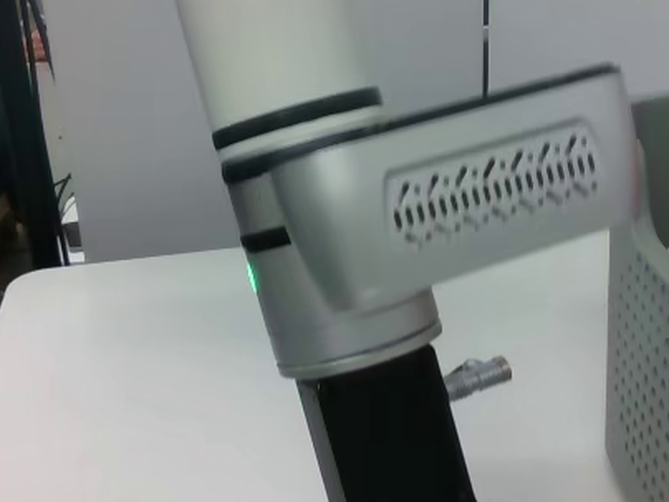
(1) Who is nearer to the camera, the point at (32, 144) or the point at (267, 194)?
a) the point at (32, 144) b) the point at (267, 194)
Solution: b
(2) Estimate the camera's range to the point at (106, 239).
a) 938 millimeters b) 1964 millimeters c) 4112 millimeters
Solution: a
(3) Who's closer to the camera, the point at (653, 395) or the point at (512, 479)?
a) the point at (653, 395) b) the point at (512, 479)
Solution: a
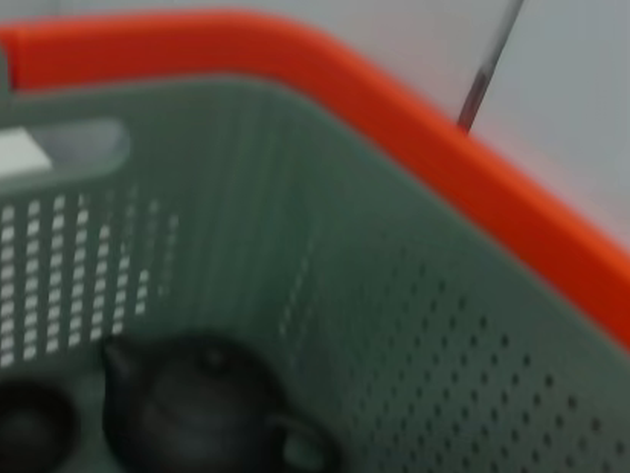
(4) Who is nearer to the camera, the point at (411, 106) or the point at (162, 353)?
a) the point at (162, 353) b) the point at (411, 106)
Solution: b
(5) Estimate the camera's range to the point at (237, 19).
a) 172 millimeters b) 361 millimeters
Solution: b
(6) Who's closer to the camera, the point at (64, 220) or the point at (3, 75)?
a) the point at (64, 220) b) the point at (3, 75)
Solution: b
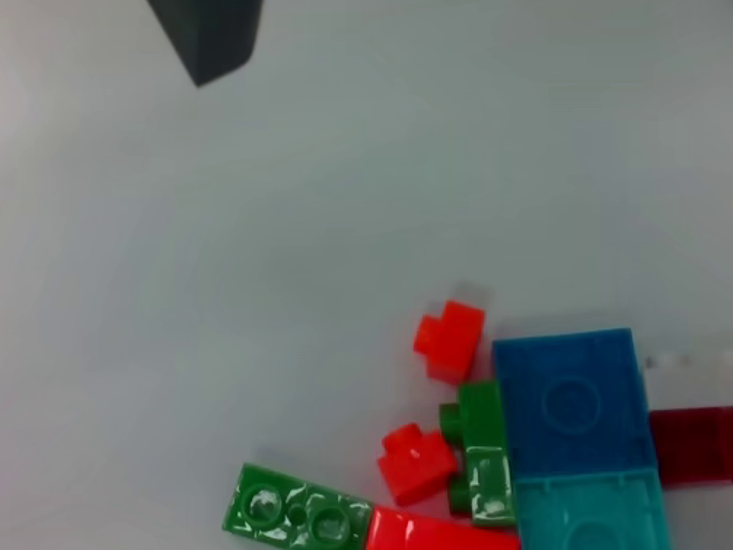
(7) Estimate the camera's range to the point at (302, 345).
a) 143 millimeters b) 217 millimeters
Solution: b
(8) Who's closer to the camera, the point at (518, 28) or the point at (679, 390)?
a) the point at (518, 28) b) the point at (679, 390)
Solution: b
